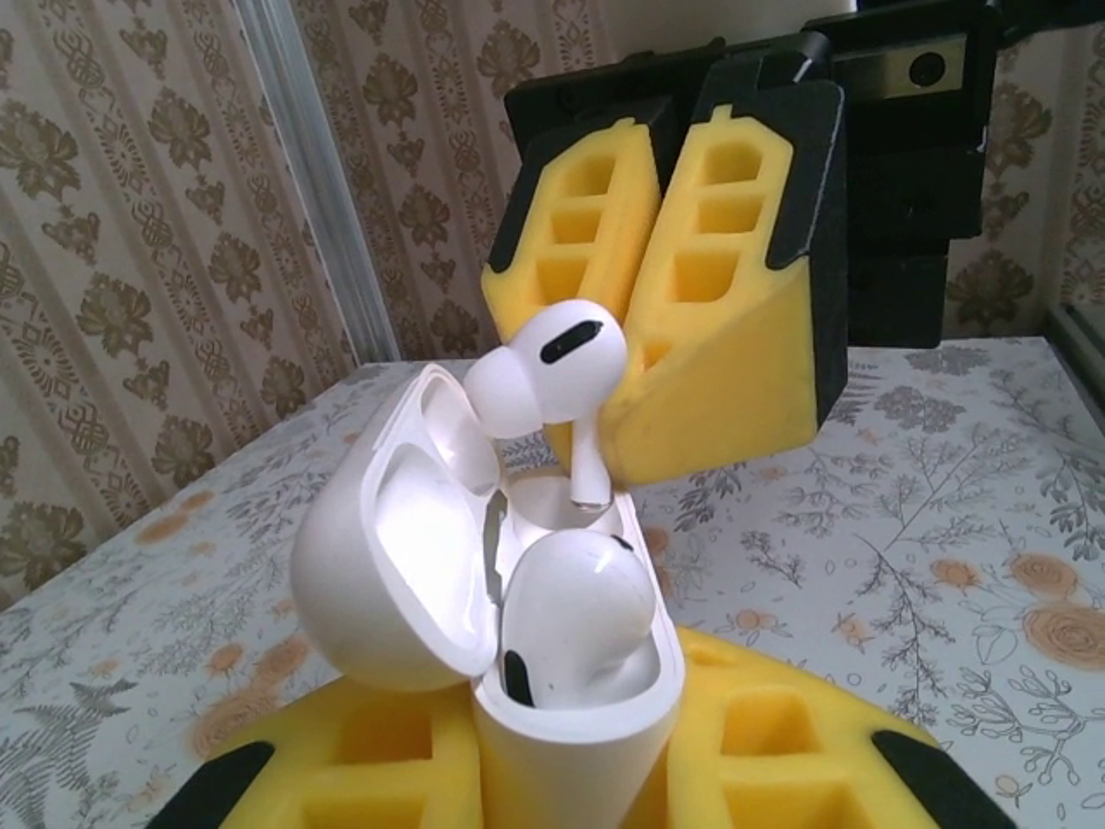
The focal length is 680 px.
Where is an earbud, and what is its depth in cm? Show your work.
Location: (580, 596)
Opposite edges: (501, 619), (651, 619)
Size in pixels = 651 - 501 = 150 px
Real size ~ 1.4 cm
Distance = focal length * real size / size in pixels = 680 * 1.4 / 150 = 6.3 cm
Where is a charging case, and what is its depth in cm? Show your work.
Location: (416, 534)
Opposite edges: (318, 494), (669, 733)
Size in pixels = sqrt((669 - 318)**2 + (733 - 494)**2) = 425 px
Real size ~ 3.8 cm
Distance = focal length * real size / size in pixels = 680 * 3.8 / 425 = 6.1 cm
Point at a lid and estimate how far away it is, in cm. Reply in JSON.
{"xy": [389, 574], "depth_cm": 5.4}
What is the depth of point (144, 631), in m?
0.426
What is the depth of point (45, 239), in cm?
52.4
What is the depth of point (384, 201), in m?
0.778
